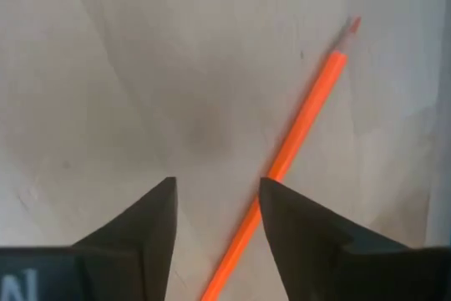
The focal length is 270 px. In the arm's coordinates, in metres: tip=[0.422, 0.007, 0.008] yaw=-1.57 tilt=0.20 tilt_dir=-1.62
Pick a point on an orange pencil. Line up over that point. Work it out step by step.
Orange pencil: pixel (336, 63)
Where the gripper would land: (207, 177)
Offset right in the picture ~ 0.055 m
Offset up in the picture ~ 0.050 m
Picture right, in the arm's axes = (cos(yaw), sin(yaw)) = (cos(-1.57), sin(-1.57)) = (0.001, -1.000)
Picture up, in the arm's axes = (-sin(yaw), cos(yaw)) = (1.000, 0.001)
Move = offset right * picture right + offset up * picture up = 0.055 * (0.001, -1.000) + 0.050 * (1.000, 0.001) = (0.050, -0.055) m
Target = tip + move = (0.422, 0.007) + (0.050, -0.055) = (0.472, -0.048) m
Distance to move = sqrt(0.050**2 + (-0.055)**2) = 0.074 m
Already lined up (within 0.02 m)? 0.074 >= 0.02, so no
